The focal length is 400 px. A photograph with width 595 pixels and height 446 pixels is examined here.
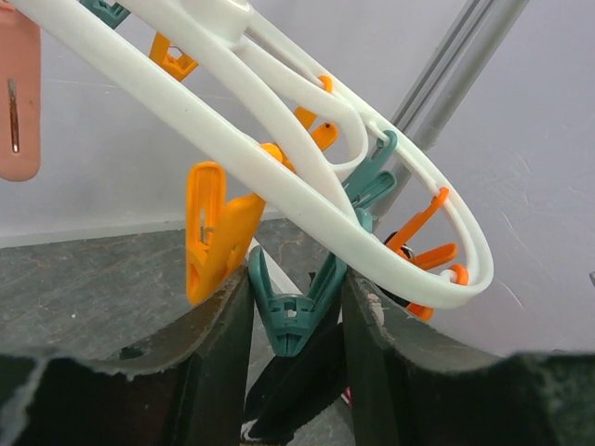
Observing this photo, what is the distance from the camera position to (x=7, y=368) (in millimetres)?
33

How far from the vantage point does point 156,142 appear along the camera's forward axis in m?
0.568

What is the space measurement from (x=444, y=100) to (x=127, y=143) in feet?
1.710

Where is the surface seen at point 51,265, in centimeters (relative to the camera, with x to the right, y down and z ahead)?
(-33.4, 5.7, 54.7)

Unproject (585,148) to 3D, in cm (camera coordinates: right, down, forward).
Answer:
(39.8, -10.4, 54.6)

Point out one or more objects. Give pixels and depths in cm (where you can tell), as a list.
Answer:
- teal clothespin (285, 325): 13.7 cm
- white hanger (182, 111)

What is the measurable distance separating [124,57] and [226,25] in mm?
45

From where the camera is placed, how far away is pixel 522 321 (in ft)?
2.087

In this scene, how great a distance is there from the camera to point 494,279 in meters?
0.665

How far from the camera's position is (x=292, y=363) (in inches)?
5.91

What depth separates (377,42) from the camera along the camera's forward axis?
24.40 inches

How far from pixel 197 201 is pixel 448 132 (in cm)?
66.1

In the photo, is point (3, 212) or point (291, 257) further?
point (291, 257)

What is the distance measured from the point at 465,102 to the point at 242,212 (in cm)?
65.7

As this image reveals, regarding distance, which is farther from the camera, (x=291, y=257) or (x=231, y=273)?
(x=291, y=257)

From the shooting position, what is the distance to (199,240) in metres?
0.138

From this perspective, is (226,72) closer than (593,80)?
Yes

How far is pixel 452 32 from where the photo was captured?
0.665 metres
